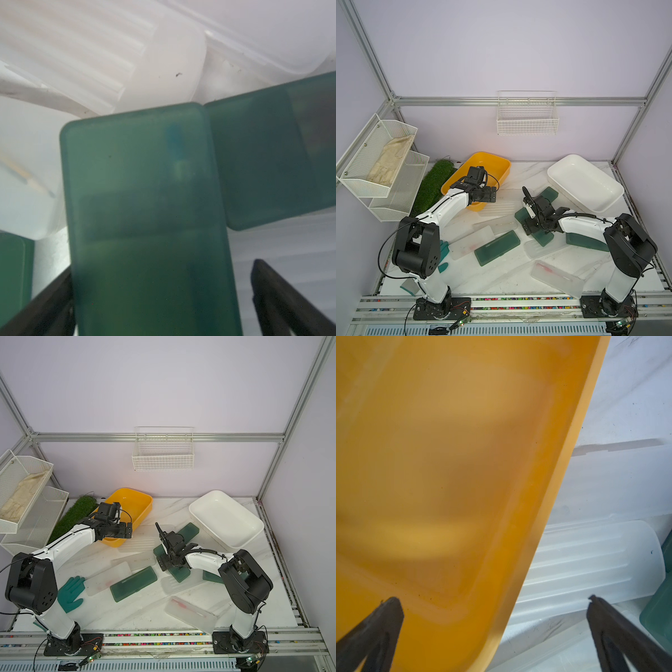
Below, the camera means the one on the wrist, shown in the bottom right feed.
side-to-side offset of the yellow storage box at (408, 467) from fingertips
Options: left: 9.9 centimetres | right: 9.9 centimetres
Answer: left: 9.9 centimetres
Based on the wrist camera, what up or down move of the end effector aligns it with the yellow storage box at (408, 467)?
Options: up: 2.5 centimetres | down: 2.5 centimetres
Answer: up: 2.5 centimetres
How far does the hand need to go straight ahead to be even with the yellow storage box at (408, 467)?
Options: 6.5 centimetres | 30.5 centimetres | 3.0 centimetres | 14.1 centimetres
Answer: 14.1 centimetres
